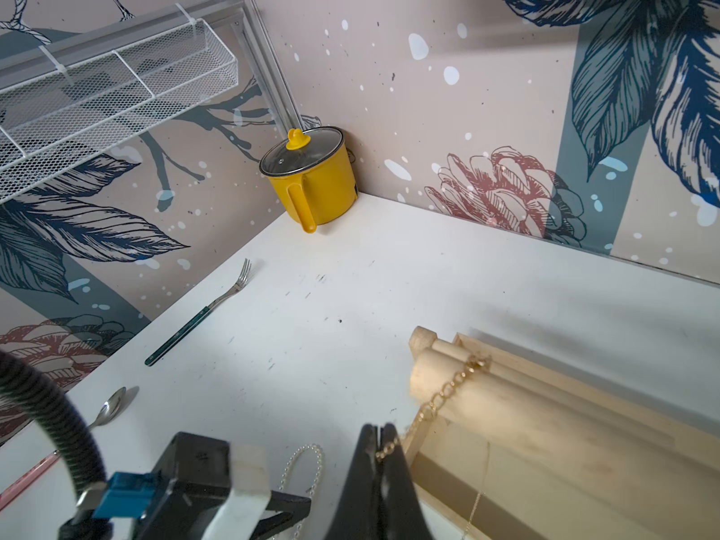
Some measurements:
In this picture, how far from the camera is pixel <282, 500>, in centimetres? -> 23cm.
how far is pixel <282, 500> from pixel <121, 281> in real life
Answer in centimetres. -> 54cm.
In this picture, how far from the camera is pixel <601, 68>, in centimetres? -> 30cm.
Of pixel <437, 193> and pixel <411, 464>, which lies nearer to the camera? -> Pixel <411, 464>.
In this image, which is closer: pixel <648, 52> or pixel <140, 317>? -> Pixel <648, 52>.
What's the length of the vector from pixel <411, 464> to pixel <601, 68>, in centimetres? -> 43cm.
How far from the camera would you say pixel <121, 281> is, in centimetres? -> 59cm.
